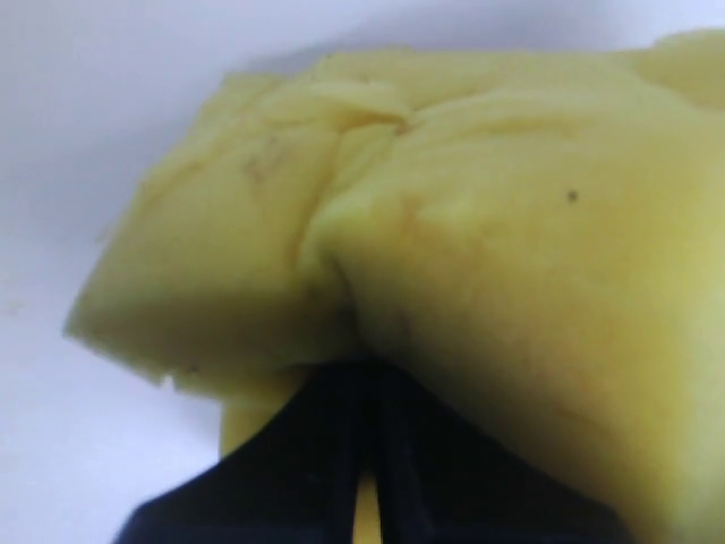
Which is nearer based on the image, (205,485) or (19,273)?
(205,485)

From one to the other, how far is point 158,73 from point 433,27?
0.060 metres

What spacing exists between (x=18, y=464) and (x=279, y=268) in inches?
4.33

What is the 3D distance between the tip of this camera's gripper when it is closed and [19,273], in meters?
0.092

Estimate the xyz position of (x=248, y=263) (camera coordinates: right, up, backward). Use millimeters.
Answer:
(-21, -3, -103)

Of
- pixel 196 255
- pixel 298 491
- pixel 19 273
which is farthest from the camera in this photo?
pixel 19 273

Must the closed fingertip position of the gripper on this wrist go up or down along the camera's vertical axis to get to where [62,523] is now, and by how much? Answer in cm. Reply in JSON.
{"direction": "down", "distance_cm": 4.2}

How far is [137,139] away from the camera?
126 millimetres

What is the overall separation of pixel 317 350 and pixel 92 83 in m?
0.079

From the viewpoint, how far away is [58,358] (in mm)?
143

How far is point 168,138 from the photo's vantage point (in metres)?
0.125

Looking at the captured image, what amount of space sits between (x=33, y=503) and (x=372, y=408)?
11.3cm

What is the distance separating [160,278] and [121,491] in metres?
0.076

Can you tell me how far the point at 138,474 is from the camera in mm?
147

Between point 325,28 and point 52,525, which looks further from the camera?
point 52,525

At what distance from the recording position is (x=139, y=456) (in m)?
0.146

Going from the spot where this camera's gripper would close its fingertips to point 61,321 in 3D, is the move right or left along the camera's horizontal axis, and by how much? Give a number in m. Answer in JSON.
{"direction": "left", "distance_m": 0.076}

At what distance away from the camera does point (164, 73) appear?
12.2 cm

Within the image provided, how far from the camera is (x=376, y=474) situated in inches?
4.06

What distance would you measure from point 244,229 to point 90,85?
5.5 cm

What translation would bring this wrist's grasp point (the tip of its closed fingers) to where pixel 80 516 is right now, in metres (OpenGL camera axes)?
(-0.078, -0.039, -0.033)

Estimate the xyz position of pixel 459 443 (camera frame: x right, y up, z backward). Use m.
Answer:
(0.013, -0.026, -0.075)

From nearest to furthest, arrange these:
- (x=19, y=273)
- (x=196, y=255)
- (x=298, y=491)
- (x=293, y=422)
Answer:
(x=298, y=491)
(x=293, y=422)
(x=196, y=255)
(x=19, y=273)

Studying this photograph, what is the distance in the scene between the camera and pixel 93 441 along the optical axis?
147mm

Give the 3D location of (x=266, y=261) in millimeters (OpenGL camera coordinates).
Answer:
(-17, -2, -103)

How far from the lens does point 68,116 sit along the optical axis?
12.8 centimetres

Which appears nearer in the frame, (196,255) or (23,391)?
(196,255)
